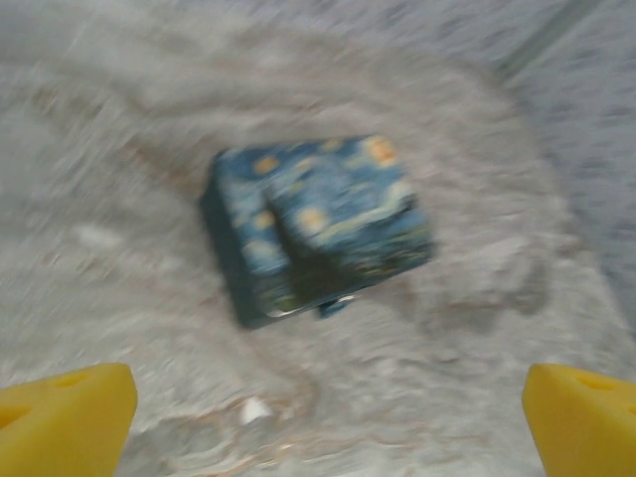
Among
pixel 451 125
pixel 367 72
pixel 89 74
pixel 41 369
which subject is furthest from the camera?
pixel 451 125

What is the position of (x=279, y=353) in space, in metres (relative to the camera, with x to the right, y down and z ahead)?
(-0.036, 0.095, 0.325)

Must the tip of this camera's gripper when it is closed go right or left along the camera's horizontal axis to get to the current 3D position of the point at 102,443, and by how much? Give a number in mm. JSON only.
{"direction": "left", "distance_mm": 48}

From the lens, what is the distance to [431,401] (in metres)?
0.375

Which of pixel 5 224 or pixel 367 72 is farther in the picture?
pixel 367 72

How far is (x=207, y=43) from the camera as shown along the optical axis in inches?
16.48

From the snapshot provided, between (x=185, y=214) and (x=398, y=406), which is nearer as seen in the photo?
(x=185, y=214)

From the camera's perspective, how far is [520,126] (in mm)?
667

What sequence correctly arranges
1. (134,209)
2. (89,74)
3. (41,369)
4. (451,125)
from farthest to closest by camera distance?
(451,125), (89,74), (134,209), (41,369)

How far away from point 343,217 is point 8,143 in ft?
0.856

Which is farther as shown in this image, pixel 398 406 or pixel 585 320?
pixel 585 320

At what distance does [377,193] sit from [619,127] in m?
0.535

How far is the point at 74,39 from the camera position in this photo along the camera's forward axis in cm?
34.9

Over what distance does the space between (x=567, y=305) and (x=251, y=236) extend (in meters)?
0.478

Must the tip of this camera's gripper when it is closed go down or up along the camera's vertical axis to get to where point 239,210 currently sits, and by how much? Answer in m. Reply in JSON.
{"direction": "up", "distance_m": 0.055}

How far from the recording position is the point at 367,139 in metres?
0.361

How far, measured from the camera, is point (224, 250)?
0.999 ft

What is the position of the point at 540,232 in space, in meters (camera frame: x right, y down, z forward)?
(0.320, -0.010, 0.571)

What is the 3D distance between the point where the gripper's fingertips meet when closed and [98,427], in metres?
0.050

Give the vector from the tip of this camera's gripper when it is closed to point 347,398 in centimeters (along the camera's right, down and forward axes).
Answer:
(2.0, 10.4, 24.5)

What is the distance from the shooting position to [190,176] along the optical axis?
35.0 cm

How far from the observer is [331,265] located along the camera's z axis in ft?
0.957

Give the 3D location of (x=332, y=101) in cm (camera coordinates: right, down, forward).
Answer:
(1.2, -16.7, 47.3)

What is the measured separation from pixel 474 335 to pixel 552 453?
0.375 metres

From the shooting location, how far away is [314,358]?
0.338 m

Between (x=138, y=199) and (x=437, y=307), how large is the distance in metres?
0.315

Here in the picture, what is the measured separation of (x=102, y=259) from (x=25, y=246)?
4.9cm
